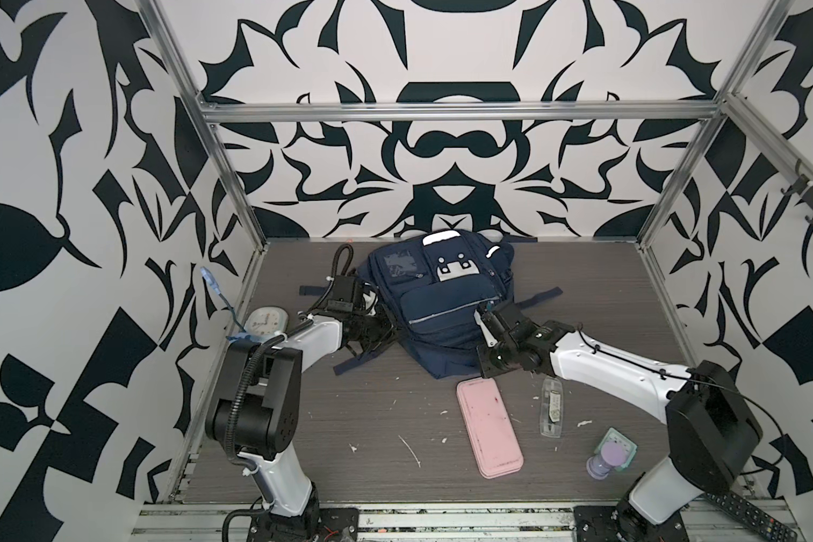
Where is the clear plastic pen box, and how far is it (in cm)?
(551, 389), 92.8 cm
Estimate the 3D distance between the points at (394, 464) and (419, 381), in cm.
18.8
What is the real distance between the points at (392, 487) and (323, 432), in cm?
19.1
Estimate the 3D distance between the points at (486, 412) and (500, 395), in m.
0.054
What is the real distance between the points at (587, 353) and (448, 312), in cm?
43.4
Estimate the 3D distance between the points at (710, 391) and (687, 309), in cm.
69.2
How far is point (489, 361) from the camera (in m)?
0.796
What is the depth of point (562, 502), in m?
0.793
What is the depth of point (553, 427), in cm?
87.5
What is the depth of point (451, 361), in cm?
91.4
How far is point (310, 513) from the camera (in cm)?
66.2
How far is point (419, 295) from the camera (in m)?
1.032
